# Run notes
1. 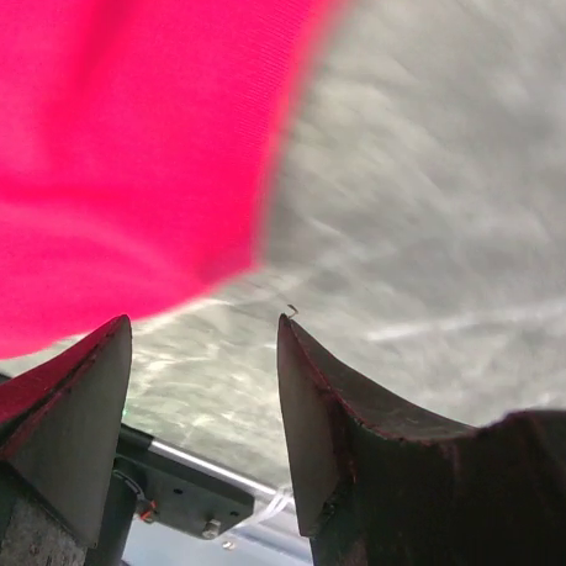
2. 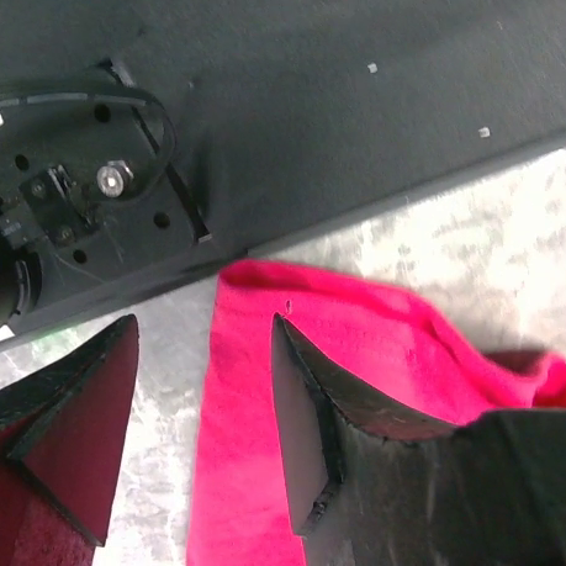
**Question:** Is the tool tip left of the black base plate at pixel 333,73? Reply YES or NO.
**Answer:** YES.

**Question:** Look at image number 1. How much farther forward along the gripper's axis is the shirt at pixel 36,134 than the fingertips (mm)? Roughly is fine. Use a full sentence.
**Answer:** Along the gripper's pointing direction, the shirt at pixel 36,134 lies ahead of the fingertips by 54 mm.

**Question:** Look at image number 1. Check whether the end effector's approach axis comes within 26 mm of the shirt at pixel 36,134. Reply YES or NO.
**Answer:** NO.

